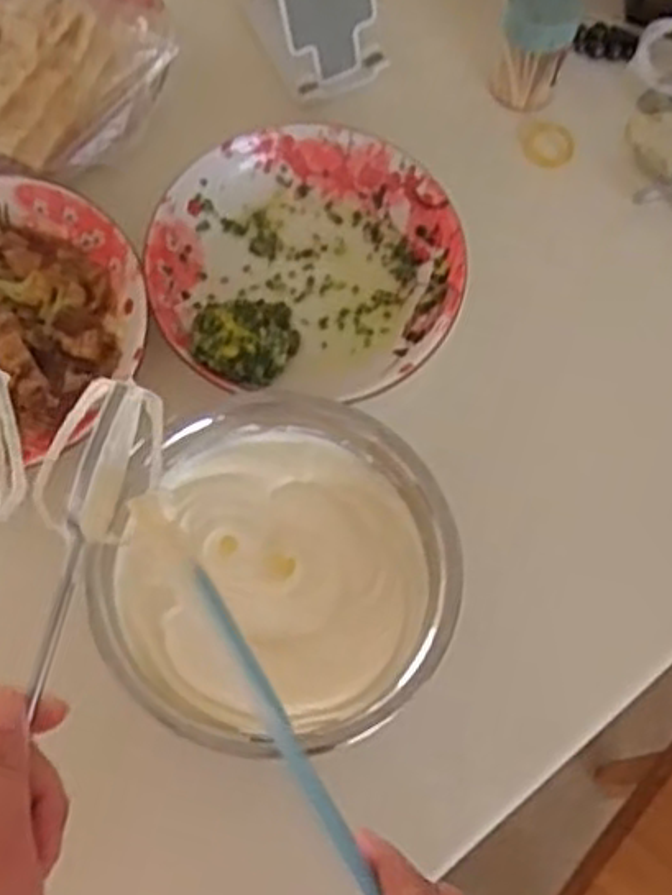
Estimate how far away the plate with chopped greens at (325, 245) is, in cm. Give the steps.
Edge pixels: (142, 261), (467, 261)
Physical size: about 21.0 cm
Apparent size = 467 - 142 = 325 px
Focal length: about 1010 px
Depth = focal length * physical size / apparent size = 1010 * 21.0 / 325 = 65.3 cm
